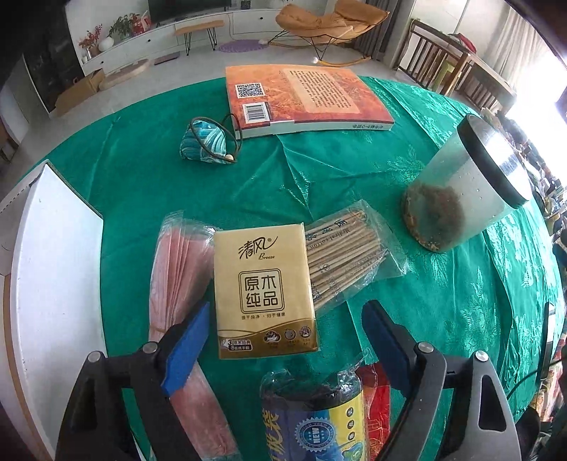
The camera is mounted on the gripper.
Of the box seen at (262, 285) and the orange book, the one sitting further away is the orange book.
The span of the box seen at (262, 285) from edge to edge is 52 millimeters.
